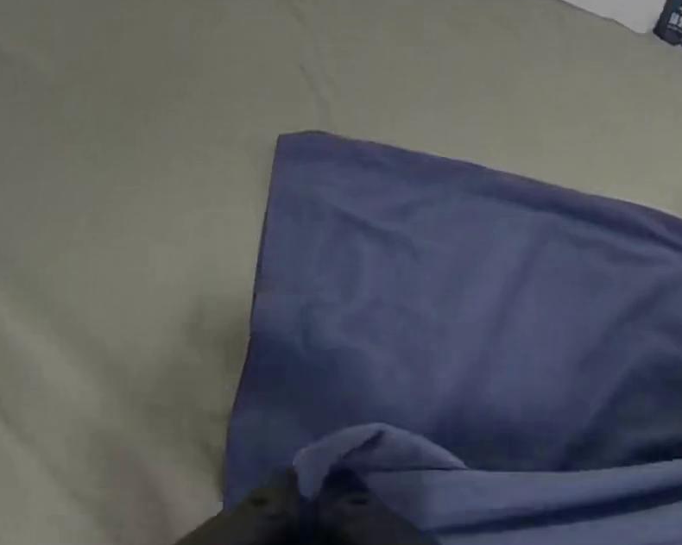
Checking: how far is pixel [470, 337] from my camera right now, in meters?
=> 0.280 meters
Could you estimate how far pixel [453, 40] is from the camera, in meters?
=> 0.555 meters
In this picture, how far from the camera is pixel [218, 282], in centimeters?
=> 27.4 centimeters
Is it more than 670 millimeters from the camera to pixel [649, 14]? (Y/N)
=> Y
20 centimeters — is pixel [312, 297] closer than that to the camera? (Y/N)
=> N
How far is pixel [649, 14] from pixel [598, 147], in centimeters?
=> 81.4 centimeters
